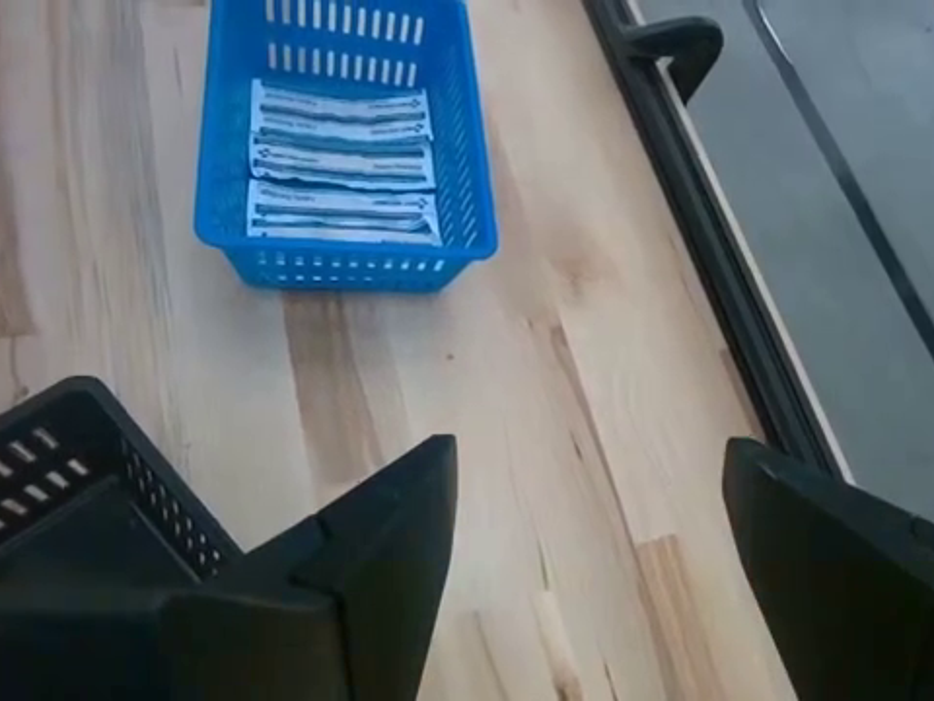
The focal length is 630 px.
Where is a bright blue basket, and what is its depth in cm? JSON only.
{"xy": [360, 47], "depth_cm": 32.4}
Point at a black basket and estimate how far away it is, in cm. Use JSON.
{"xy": [49, 499], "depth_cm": 21.9}
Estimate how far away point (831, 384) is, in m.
1.498
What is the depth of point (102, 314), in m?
0.257
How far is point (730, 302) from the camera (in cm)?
35.0
